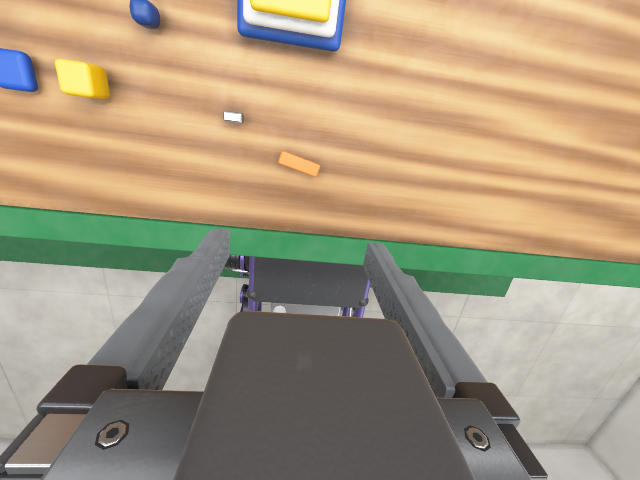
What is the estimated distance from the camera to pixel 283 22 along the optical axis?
327mm

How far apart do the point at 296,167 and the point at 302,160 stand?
0.014 m

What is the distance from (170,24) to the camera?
0.349 m

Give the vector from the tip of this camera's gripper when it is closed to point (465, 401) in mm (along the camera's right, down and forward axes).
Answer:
(45, 31, -105)

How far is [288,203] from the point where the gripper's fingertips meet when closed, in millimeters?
293

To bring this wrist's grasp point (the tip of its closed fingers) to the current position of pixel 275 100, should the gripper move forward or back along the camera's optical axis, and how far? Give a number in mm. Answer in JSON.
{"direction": "forward", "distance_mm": 223}

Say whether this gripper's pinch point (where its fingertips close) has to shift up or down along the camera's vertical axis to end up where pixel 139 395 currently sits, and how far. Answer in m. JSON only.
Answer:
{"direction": "down", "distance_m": 0.025}

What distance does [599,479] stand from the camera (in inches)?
74.82

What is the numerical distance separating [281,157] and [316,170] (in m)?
0.055

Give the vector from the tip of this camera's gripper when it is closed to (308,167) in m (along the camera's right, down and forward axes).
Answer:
(-0.005, -0.114, 0.253)

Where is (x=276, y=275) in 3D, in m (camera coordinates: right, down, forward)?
(-0.112, 0.091, 0.720)

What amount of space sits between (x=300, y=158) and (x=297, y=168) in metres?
0.015

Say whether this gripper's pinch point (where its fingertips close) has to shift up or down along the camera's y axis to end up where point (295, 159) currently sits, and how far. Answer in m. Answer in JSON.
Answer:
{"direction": "up", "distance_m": 0.125}

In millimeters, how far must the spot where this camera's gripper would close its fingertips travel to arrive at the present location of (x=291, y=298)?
606

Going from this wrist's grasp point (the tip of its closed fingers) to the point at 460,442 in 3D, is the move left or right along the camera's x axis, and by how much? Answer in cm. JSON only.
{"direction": "right", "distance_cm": 4.0}

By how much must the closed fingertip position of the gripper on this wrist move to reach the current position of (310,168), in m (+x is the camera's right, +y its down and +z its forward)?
(-0.002, -0.113, 0.254)

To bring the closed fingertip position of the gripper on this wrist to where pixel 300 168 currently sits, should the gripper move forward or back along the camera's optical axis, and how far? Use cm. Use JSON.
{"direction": "forward", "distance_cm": 25.3}

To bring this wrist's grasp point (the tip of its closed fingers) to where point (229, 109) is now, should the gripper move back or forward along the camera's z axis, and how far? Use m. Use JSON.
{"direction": "forward", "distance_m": 0.223}

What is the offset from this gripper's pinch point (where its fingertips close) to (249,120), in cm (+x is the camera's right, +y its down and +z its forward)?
(-8.8, -17.6, 23.1)

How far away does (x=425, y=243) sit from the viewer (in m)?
0.498
